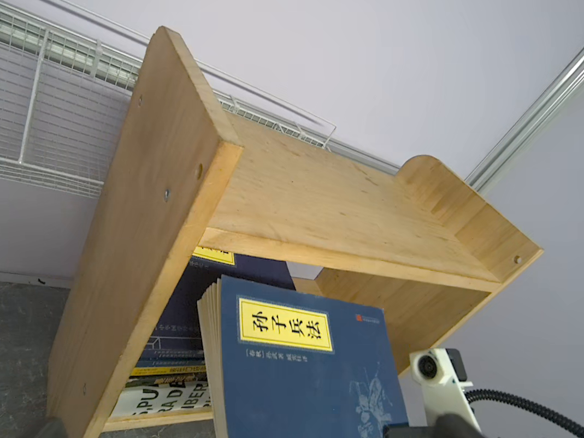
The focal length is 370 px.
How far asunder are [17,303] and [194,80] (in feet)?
1.759

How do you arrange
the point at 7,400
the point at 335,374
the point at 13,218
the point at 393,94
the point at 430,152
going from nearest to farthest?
1. the point at 335,374
2. the point at 7,400
3. the point at 13,218
4. the point at 393,94
5. the point at 430,152

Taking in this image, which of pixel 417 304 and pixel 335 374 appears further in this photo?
pixel 417 304

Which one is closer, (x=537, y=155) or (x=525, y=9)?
(x=525, y=9)

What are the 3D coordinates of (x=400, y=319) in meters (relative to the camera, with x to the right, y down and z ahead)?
(0.145, 0.130, 0.531)

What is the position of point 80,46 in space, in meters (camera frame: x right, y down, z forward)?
(-0.255, -0.194, 0.418)

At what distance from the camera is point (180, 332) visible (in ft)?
0.970

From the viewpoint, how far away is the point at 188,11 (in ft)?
1.502

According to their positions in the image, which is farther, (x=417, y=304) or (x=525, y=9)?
(x=525, y=9)

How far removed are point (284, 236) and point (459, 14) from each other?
565 millimetres

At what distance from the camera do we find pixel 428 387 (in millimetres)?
384

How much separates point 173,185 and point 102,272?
0.513ft

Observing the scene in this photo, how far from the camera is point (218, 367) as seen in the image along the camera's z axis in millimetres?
245

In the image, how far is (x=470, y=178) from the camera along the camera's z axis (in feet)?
2.996

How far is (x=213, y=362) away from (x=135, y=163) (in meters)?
0.157

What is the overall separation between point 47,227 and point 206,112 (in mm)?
526

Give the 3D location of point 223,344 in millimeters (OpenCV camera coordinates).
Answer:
(-49, 82, 249)

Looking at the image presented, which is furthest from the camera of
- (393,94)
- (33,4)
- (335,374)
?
(393,94)

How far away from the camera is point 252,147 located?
0.347 meters

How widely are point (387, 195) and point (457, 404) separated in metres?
0.220

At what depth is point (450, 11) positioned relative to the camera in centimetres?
62.6

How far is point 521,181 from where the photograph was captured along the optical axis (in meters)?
0.864

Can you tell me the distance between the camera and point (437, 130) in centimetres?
78.2
